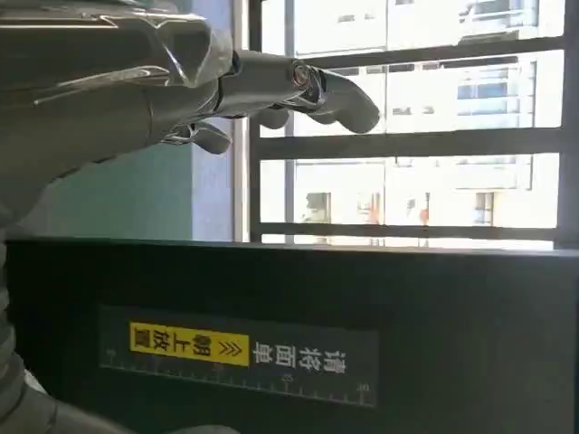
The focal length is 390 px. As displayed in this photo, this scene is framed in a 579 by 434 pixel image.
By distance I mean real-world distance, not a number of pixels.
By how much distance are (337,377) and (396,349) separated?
0.04m

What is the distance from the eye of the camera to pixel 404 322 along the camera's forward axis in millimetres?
224

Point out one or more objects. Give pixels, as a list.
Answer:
- window (428, 118)

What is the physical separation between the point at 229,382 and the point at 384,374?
0.10m

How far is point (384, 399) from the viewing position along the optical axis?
0.748 ft

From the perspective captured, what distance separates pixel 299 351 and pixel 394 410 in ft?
0.21

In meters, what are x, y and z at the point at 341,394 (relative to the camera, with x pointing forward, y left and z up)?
(0.236, -0.031, -0.107)

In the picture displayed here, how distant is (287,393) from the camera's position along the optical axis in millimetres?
248

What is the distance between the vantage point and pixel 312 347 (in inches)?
9.51

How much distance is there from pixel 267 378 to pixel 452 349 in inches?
4.49

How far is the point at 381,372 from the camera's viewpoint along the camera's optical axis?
8.99 inches

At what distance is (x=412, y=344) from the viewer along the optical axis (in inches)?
8.77

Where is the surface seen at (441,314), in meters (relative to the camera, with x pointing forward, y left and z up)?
(0.219, -0.083, -0.054)

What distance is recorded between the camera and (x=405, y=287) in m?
0.22

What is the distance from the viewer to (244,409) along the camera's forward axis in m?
0.26
